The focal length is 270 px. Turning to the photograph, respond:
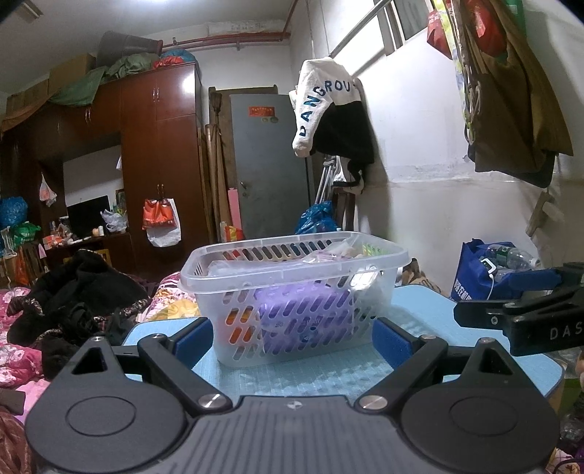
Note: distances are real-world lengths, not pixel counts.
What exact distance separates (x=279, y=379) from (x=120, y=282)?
1275 millimetres

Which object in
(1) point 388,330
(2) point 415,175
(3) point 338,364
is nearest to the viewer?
(1) point 388,330

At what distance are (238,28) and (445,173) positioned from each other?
3031mm

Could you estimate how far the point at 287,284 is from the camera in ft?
0.976

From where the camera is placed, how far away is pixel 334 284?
313 mm

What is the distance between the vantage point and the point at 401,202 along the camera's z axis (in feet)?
4.178

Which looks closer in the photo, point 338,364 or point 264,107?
point 338,364

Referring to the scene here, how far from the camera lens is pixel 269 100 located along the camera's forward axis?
8.423 ft

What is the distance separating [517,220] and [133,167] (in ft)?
9.145

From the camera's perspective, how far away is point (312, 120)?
4.041ft

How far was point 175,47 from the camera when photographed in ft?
7.339

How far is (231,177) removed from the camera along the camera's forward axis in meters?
2.754

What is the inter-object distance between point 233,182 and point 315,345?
2.676 meters

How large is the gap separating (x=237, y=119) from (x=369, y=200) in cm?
178.6

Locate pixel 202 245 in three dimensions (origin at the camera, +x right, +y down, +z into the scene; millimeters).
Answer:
(-845, -130, 2478)

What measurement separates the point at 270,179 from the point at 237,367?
8.709ft

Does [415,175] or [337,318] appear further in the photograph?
[415,175]

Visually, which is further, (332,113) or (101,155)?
(101,155)

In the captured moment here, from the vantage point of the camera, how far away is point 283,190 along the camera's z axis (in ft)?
9.348

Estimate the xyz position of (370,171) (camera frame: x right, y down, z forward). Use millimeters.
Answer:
(468, -522, 1521)

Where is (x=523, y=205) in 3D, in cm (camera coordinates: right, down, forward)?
(69.7, -16.0, 58.6)

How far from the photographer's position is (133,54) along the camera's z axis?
6.039ft

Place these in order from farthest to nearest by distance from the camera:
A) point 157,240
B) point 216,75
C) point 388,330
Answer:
point 216,75, point 157,240, point 388,330
